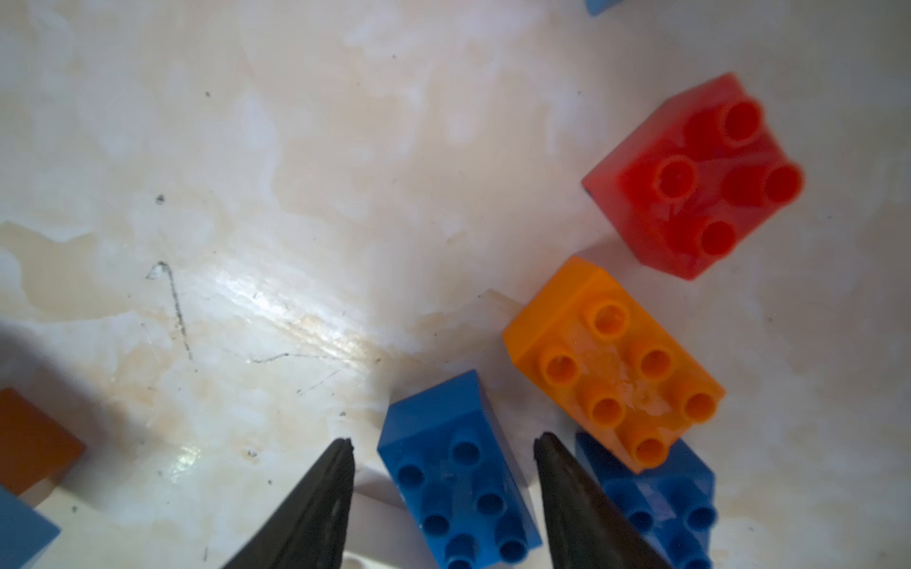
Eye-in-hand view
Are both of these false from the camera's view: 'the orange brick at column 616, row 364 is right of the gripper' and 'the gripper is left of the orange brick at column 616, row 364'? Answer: no
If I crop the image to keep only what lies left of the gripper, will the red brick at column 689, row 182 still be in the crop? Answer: no
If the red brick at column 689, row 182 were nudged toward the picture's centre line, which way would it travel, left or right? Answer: left
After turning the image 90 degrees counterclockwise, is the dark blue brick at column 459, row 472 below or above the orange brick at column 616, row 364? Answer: below
